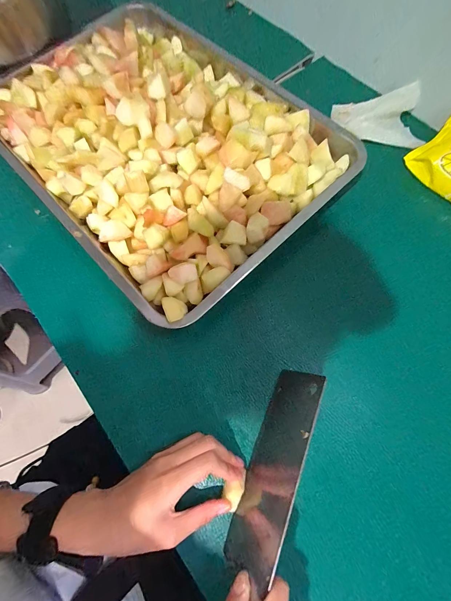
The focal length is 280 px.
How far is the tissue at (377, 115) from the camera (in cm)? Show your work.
Opposite edges: (332, 106), (415, 106)
Real span ≈ 11.9 cm
Span in the image = 415 - 332 = 83 px
Depth = focal length × real span / span in the image = 280 × 11.9 / 83 = 40.1 cm
